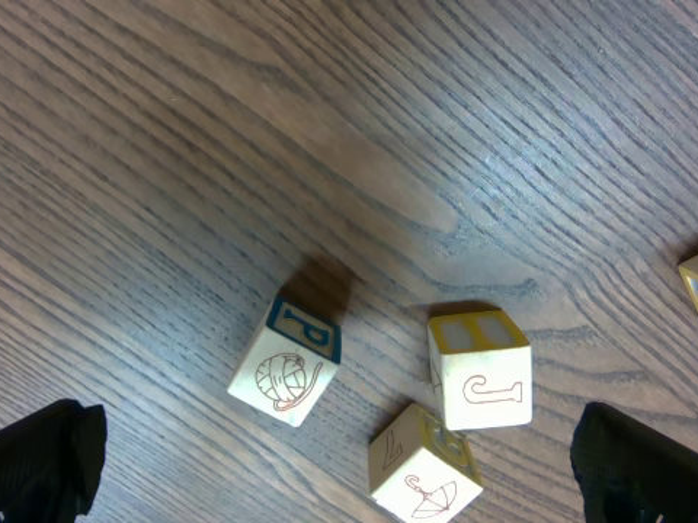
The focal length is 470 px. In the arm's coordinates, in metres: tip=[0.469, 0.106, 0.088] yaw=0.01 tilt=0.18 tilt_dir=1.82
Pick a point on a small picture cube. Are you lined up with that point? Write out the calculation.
Small picture cube: at (291, 362)
Where the gripper would land: (328, 282)
Offset right in the picture ≈ -0.011 m
Offset up in the picture ≈ -0.019 m
Picture right, in the arm's axes = (cos(yaw), sin(yaw)) = (cos(0.01), sin(0.01)) = (1.000, 0.010)
Picture up, in the arm's axes = (-sin(yaw), cos(yaw)) = (-0.010, 1.000)
Move = offset right × picture right + offset up × picture up = -0.011 × (1.000, 0.010) + (-0.019) × (-0.010, 1.000) = (-0.011, -0.019) m
New position = tip + move = (0.469, 0.106) + (-0.011, -0.019) = (0.458, 0.087) m
Length of the move = √((-0.011)² + (-0.019)²) = 0.022 m
Lined up (within 0.02 m)? 0.022 ≥ 0.02, so no
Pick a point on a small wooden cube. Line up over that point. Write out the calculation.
Small wooden cube: at (426, 484)
Where the gripper would land: (328, 282)
Offset right in the picture ≈ 0.038 m
Offset up in the picture ≈ -0.068 m
Picture right, in the arm's axes = (cos(yaw), sin(yaw)) = (cos(0.01), sin(0.01)) = (1.000, 0.010)
Picture up, in the arm's axes = (-sin(yaw), cos(yaw)) = (-0.010, 1.000)
Move = offset right × picture right + offset up × picture up = 0.038 × (1.000, 0.010) + (-0.068) × (-0.010, 1.000) = (0.039, -0.068) m
New position = tip + move = (0.469, 0.106) + (0.039, -0.068) = (0.508, 0.038) m
Length of the move = √(0.039² + (-0.068)²) = 0.078 m
Lined up before moving (within 0.02 m)? 0.078 ≥ 0.02, so no
